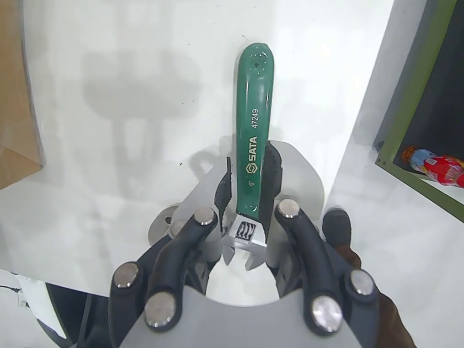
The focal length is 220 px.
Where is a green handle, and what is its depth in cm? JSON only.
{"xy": [255, 66], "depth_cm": 11.7}
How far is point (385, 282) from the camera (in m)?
0.985
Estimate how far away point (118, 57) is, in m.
0.133
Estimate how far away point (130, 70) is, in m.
0.136
